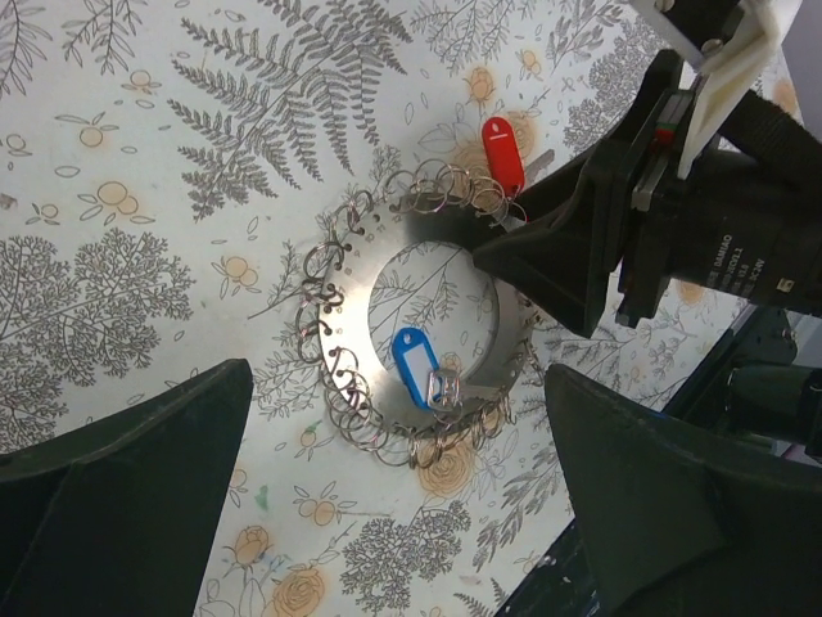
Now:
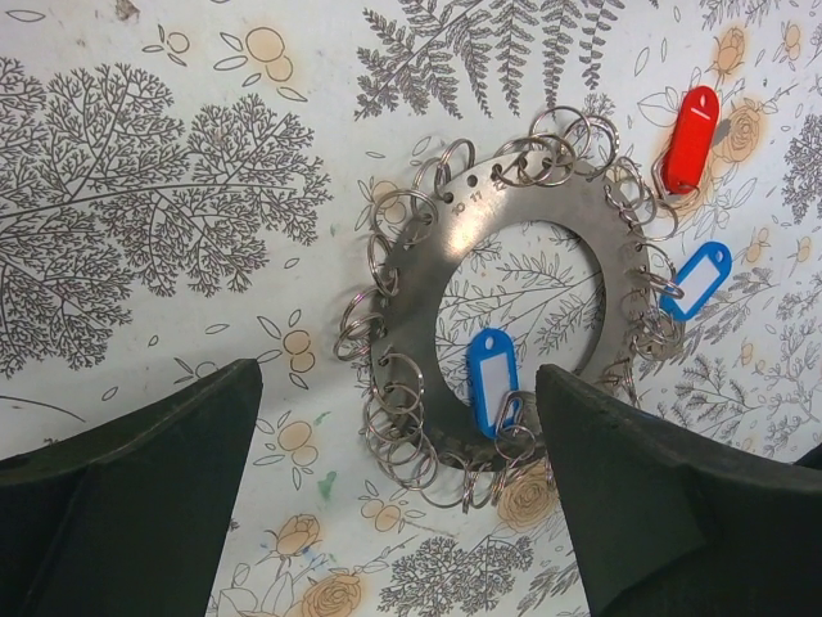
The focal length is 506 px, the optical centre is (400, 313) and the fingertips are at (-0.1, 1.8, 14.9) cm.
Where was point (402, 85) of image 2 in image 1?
[223, 188]
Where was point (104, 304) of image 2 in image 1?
[44, 403]
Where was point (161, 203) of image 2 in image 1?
[67, 321]
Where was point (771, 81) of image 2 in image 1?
[525, 94]
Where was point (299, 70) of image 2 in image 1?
[143, 201]
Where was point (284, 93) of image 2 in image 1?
[136, 220]
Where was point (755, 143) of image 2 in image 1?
[533, 140]
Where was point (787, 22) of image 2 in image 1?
[520, 50]
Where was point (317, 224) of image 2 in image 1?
[190, 302]
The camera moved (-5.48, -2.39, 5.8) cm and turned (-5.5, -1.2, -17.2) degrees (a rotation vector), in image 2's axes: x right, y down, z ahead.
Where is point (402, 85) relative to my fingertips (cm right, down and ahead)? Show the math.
Match in image 1: (223, 188)
Lens distortion: small
Corrected for the turn = (223, 188) rotated by (5.5, 1.2, 17.2) degrees = (282, 90)
Parallax in x = 282 - 402 = -120 px
Pixels from centre = 282 - 400 = -118 px
Depth = (focal length * move right - pixels from centre * move ahead) / parallax = (506 * (-5.48) - (-118) * 5.8) / (-120) = (-2772.88 - (-684.4)) / (-120) = -2088.48 / (-120) = 17.4 cm
Right of the camera = (x - centre x) * depth / focal length = (402 - 400) * 17.4 / 506 = 0.1 cm
Down from the camera = (y - centre y) * depth / focal length = (85 - 313) * 17.4 / 506 = -7.8 cm
From the fingertips = (right, down, depth) - fingertips = (0.1, -7.8, 17.4) - (-0.1, 1.8, 14.9) = (0.2, -9.6, 2.5) cm
Would the fingertips close on that exact spot? no
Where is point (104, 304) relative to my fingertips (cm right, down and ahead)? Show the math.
Match in image 1: (44, 403)
Lens distortion: small
Corrected for the turn = (44, 403) rotated by (5.5, 1.2, 17.2) degrees = (57, 248)
Parallax in y = 248 - 304 = -56 px
Pixels from centre = 248 - 313 = -65 px
Depth = (focal length * move down - pixels from centre * move ahead) / parallax = (506 * (-2.39) - (-65) * 5.8) / (-56) = (-1209.34 - (-377)) / (-56) = -832.34 / (-56) = 14.9 cm
Right of the camera = (x - centre x) * depth / focal length = (104 - 400) * 14.9 / 506 = -8.7 cm
Down from the camera = (y - centre y) * depth / focal length = (304 - 313) * 14.9 / 506 = -0.3 cm
From the fingertips = (right, down, depth) - fingertips = (-8.7, -0.3, 14.9) - (-0.1, 1.8, 14.9) = (-8.6, -2.1, 0.0) cm
Would the fingertips close on that exact spot? no
